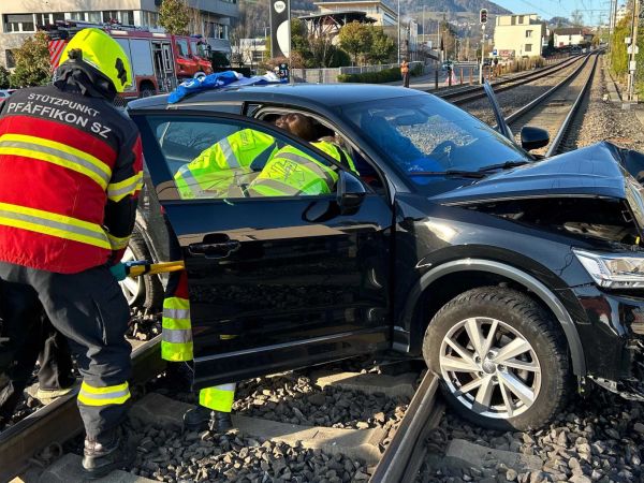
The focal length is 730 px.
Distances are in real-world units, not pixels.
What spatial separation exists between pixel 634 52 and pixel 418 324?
35.0 m

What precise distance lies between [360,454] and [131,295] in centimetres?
250

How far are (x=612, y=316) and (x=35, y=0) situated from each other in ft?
226

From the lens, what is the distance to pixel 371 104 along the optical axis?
4.45 meters

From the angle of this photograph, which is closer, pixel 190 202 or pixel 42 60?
pixel 190 202

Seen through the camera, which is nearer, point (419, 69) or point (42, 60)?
point (42, 60)

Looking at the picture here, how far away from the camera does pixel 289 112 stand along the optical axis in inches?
170

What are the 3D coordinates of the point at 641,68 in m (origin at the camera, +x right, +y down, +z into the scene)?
(18.00, -9.77, 40.84)

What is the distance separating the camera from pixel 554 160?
172 inches

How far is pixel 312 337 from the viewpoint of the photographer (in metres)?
3.89

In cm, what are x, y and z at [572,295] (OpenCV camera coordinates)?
(117, 25, 338)

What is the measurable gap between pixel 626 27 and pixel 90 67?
6187cm

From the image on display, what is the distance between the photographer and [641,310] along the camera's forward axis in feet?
10.8

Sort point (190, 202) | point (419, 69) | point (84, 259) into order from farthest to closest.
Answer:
point (419, 69), point (190, 202), point (84, 259)

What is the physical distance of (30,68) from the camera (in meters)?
36.5

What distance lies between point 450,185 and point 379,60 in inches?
2209

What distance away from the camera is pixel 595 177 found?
12.5 ft

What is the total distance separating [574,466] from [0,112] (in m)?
3.04

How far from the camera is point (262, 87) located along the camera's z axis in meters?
4.60

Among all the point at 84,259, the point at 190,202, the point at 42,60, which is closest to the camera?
the point at 84,259

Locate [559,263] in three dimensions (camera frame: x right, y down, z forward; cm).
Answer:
(112, 10, 341)

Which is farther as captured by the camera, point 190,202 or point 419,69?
point 419,69

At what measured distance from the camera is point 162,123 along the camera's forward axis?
4.18 m
